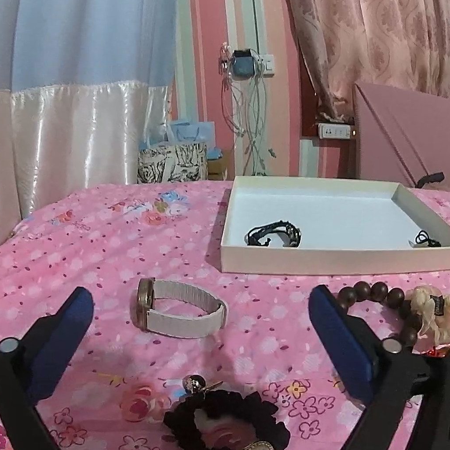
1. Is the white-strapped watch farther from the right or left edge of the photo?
Right.
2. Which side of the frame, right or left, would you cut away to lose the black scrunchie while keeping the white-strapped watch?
Right.
